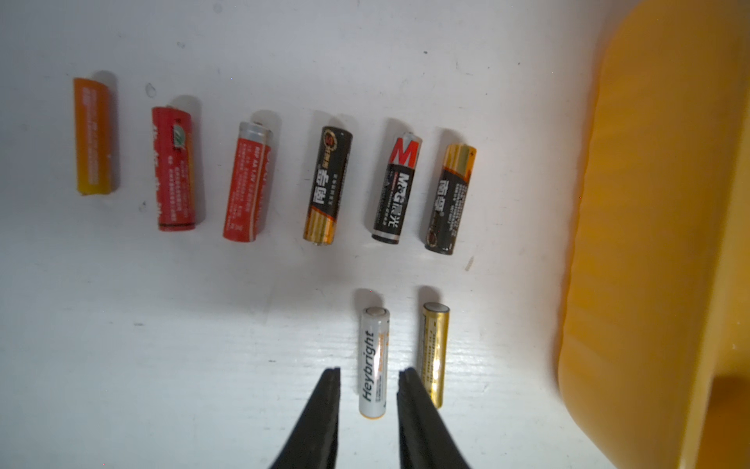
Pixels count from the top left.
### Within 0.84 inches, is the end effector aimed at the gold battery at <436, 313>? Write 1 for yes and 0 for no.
0

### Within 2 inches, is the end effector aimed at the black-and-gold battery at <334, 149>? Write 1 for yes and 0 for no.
0

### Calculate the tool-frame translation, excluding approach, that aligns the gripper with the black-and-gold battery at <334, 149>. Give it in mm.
left 16 millimetres, up 66 millimetres

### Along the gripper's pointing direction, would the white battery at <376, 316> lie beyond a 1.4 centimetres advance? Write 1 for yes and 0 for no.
1

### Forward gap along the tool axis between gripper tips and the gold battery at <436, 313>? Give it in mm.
~34 millimetres

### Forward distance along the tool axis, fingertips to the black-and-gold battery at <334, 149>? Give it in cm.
~5.4 centimetres

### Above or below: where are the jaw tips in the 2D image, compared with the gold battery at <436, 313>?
below

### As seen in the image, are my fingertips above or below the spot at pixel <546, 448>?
above

